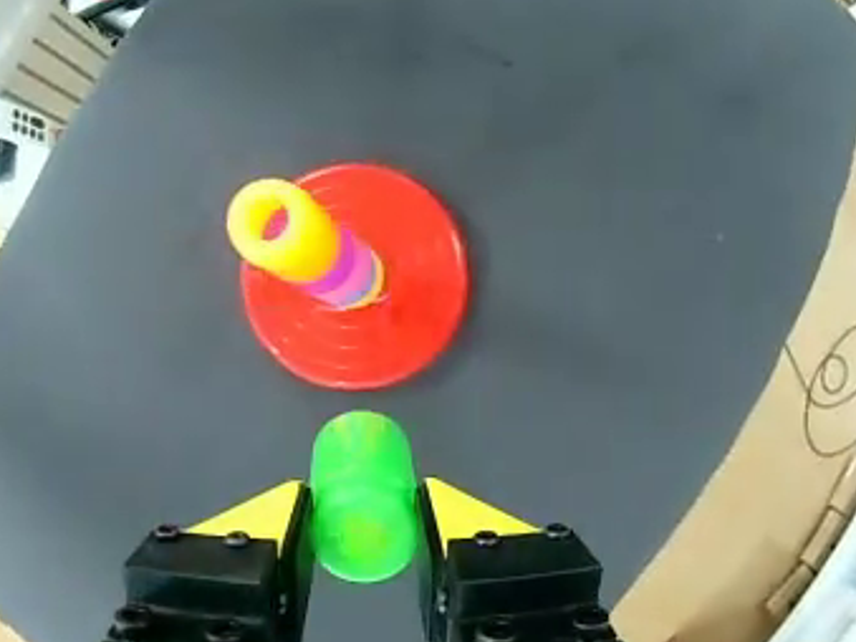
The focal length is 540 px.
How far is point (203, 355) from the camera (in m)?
0.424
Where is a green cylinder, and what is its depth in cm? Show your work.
Pixel: (364, 476)
Endpoints: (314, 499), (415, 494)
Apparent size = sqrt((415 - 314)**2 + (499 - 494)**2) = 101 px
Real size ~ 2.3 cm
Depth = focal length * real size / apparent size = 540 * 2.3 / 101 = 12.3 cm
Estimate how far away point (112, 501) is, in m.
0.434
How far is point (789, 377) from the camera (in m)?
1.073
